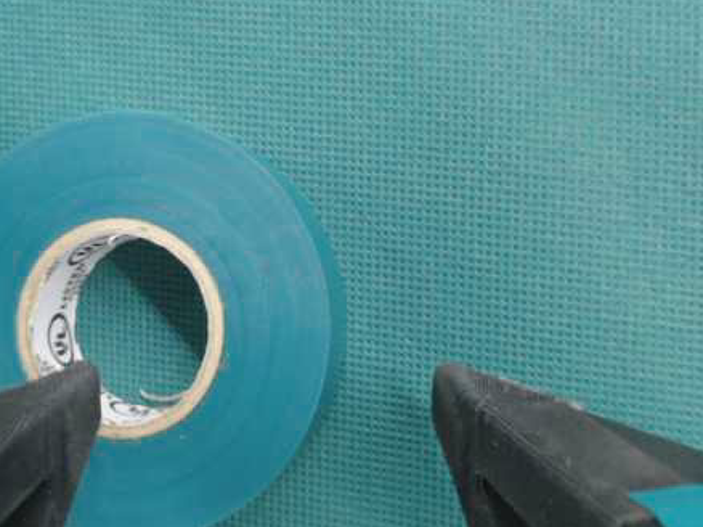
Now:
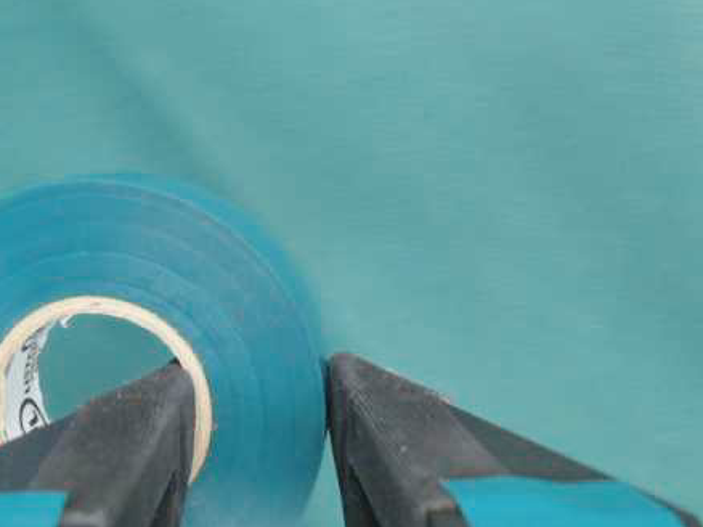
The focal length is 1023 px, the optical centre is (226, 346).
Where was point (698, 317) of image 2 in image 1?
hidden
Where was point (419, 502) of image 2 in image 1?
on the gripper
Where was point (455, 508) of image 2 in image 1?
on the gripper
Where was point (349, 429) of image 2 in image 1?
on the gripper
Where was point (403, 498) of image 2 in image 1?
on the gripper
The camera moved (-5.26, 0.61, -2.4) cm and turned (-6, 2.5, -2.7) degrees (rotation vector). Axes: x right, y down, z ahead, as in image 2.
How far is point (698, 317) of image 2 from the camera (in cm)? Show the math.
Match in image 1: hidden, so can't triangulate
Depth by eye ≈ 20.1 cm
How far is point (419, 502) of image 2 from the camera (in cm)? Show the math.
Match in image 1: it moves with the camera, so can't triangulate
Depth by eye ≈ 9.7 cm
